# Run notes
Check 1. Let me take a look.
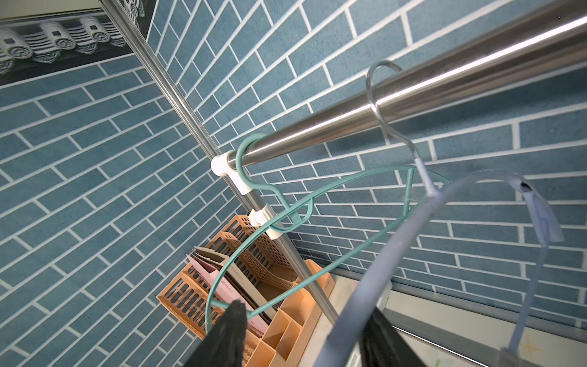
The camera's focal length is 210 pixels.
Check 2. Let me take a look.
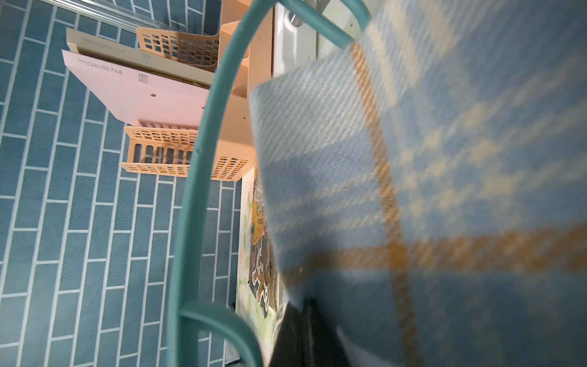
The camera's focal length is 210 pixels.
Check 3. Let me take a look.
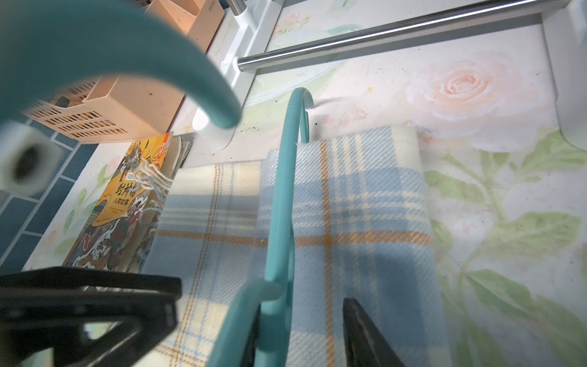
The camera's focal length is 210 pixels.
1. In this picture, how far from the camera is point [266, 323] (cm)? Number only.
7.2
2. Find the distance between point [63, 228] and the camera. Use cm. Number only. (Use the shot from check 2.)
46.9
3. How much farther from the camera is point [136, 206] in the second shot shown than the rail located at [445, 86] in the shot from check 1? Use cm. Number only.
43.9
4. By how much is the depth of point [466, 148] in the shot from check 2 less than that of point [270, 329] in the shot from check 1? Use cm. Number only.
47.8
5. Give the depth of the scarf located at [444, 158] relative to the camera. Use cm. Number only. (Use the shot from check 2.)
5.3
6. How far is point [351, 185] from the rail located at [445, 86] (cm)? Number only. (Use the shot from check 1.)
37.2
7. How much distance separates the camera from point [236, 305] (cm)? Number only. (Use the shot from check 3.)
6.8
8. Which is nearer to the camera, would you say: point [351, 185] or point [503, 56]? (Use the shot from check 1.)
point [503, 56]
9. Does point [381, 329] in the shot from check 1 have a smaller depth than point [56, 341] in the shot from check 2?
yes
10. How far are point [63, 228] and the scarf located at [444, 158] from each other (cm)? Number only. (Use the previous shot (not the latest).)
71.1
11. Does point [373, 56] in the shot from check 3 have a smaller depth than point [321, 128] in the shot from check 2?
no
